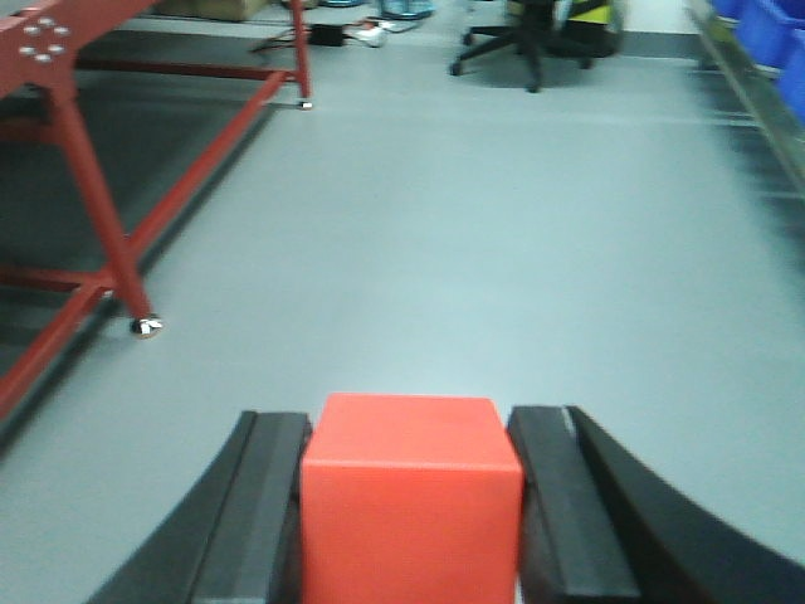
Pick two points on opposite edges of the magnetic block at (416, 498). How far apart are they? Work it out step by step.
True size ≈ 3.5 cm
Endpoints: (301, 498), (522, 498)
Apparent size = 522 - 301 = 221 px
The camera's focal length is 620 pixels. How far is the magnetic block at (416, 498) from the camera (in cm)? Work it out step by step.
Distance = focal length * true size / apparent size = 620 * 3.5 / 221 = 9.8 cm
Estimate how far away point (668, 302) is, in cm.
163.4
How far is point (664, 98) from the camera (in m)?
2.565
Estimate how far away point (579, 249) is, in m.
1.813
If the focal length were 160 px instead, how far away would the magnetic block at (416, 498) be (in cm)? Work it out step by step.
Distance = focal length * true size / apparent size = 160 * 3.5 / 221 = 2.5 cm
